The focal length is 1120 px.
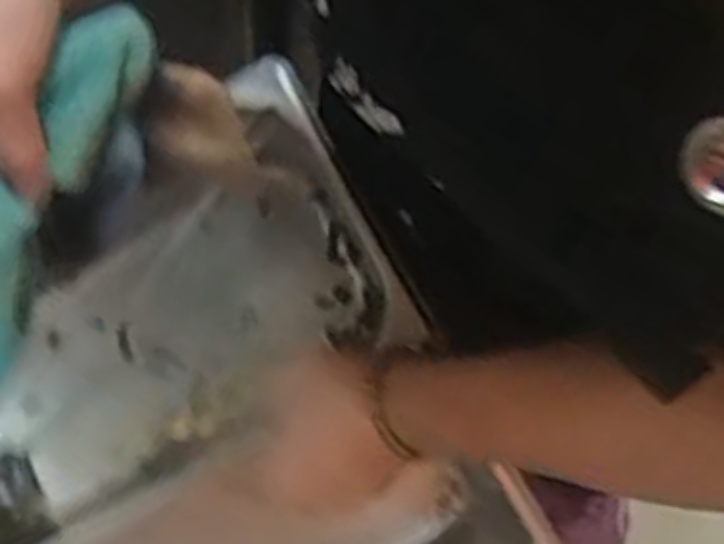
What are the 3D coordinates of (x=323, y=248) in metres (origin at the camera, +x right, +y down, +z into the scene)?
(-0.023, -0.014, 0.676)

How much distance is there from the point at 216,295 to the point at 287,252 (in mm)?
50

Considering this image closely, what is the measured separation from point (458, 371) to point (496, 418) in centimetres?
3.2

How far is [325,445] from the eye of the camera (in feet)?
1.72

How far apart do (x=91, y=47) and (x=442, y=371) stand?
20.1cm

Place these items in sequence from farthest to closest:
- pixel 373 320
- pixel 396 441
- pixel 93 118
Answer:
pixel 373 320
pixel 396 441
pixel 93 118

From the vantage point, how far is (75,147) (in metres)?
0.44

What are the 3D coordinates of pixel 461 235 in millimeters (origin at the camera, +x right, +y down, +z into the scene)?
(42, -15, 487)

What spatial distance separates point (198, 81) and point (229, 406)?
0.25 m

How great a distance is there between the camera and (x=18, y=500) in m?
0.67

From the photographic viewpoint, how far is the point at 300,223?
0.68 meters

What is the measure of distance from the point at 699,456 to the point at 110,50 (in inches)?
10.71

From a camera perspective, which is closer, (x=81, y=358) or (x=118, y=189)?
(x=118, y=189)

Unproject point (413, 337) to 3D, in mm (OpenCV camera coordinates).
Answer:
(25, 32, 555)

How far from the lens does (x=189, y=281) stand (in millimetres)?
677

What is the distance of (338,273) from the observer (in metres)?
0.67

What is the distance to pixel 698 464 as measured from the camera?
16.45 inches

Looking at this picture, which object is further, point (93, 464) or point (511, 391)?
point (93, 464)

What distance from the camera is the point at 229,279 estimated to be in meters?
0.68

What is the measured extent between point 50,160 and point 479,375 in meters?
0.20

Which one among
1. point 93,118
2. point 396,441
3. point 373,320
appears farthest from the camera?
point 373,320

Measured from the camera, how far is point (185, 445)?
2.153ft

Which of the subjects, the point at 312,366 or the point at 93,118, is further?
the point at 312,366
